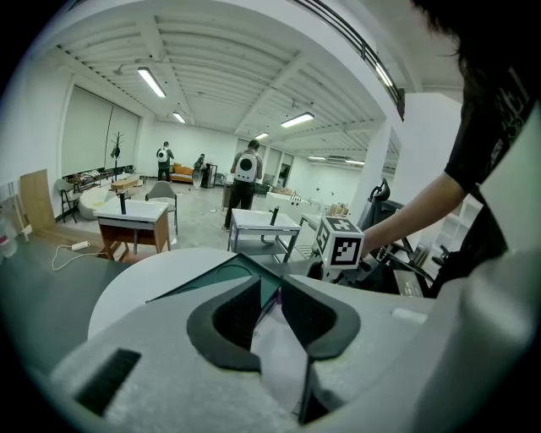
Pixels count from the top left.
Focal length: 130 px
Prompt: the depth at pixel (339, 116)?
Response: About 2.22 m

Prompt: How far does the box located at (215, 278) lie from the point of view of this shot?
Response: About 0.24 m

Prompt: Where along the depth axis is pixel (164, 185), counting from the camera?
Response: About 1.78 m

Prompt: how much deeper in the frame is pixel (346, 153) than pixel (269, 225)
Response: About 2.80 m

